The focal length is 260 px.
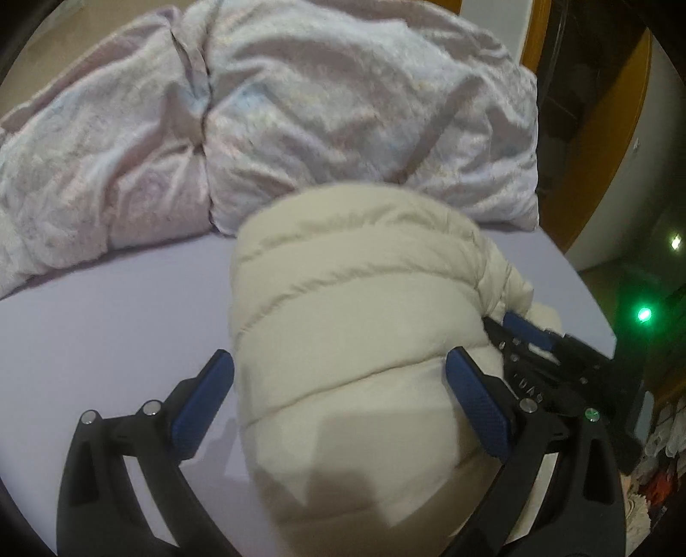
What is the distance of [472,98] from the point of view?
0.884 ft

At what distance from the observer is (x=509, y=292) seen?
8.11 inches

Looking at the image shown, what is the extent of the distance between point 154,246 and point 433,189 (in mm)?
377

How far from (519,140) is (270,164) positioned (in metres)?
0.417

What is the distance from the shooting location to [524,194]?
361mm

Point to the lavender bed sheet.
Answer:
(107, 309)

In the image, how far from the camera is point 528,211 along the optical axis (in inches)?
14.96

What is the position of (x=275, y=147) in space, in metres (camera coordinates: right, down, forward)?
(-0.072, -0.144, 0.254)

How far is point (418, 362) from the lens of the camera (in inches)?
4.40

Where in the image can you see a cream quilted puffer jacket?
(356, 343)

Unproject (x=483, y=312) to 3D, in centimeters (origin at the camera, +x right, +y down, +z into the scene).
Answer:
(11.7, 2.6, 19.3)

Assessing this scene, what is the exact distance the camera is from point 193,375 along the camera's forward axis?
0.589 feet

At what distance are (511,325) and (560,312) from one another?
0.200m

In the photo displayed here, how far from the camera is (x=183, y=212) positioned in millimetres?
264

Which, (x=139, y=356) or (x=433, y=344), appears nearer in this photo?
(x=433, y=344)

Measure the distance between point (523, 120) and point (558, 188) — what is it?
45.76 inches

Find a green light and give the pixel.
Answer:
(643, 315)

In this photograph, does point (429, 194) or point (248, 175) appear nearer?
point (248, 175)

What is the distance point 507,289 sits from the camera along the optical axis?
8.12 inches

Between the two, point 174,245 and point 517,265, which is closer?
point 174,245
